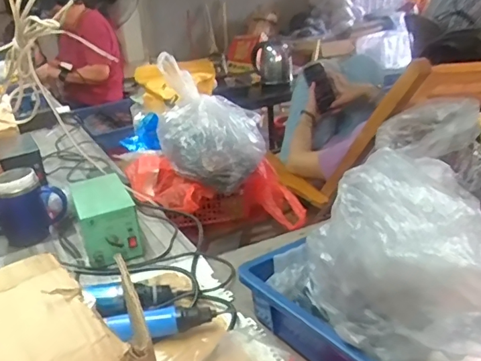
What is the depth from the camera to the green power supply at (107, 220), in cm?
86.5
